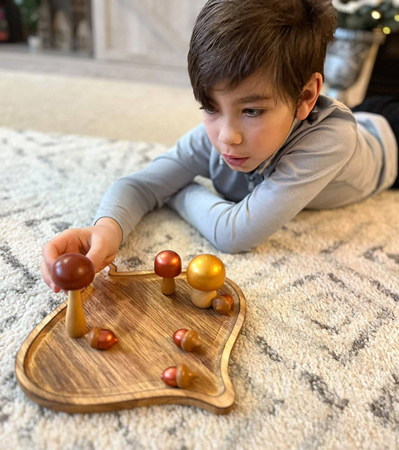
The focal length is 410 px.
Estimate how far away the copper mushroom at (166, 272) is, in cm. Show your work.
Endpoints: (167, 250), (167, 295)
Real span ≈ 6.3 cm
Span in pixels = 295 − 250 = 45 px
Depth = focal length × real span ÷ span in pixels = 410 × 6.3 ÷ 45 = 57.4 cm
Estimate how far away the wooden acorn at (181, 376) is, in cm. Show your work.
Endpoints: (161, 376), (196, 376)
Real span ≈ 3.9 cm
Span in pixels = 196 − 161 = 35 px
Depth = focal length × real span ÷ span in pixels = 410 × 3.9 ÷ 35 = 45.7 cm
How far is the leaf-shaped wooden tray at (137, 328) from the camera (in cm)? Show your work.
Endpoints: (25, 338), (235, 339)
Real span ≈ 25.2 cm
Span in pixels = √((235 − 25)² + (339 − 338)²) = 210 px
Depth = focal length × real span ÷ span in pixels = 410 × 25.2 ÷ 210 = 49.2 cm
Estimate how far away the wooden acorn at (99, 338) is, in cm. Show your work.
Endpoints: (85, 338), (118, 338)
Real span ≈ 3.9 cm
Span in pixels = 118 − 85 = 33 px
Depth = focal length × real span ÷ span in pixels = 410 × 3.9 ÷ 33 = 48.5 cm
